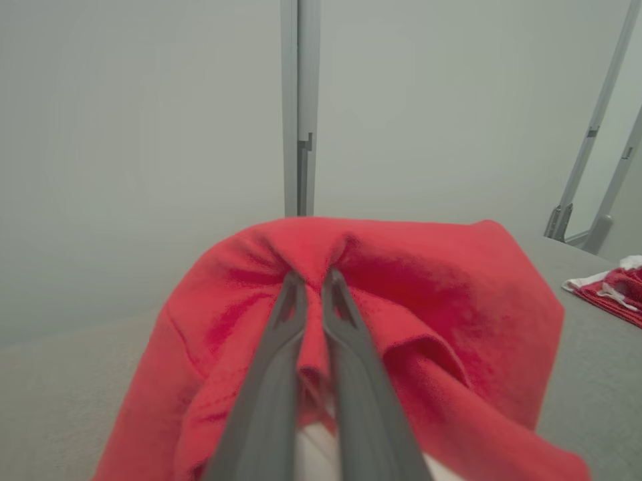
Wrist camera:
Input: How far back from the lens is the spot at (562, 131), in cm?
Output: Looks like 98.5 cm.
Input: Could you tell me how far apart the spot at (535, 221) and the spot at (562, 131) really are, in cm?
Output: The distance is about 30.2 cm.
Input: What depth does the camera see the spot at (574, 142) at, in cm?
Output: Close to 103.4 cm.
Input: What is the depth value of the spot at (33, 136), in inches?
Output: Approximately 17.7 in.
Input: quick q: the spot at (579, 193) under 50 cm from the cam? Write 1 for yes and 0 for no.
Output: 0
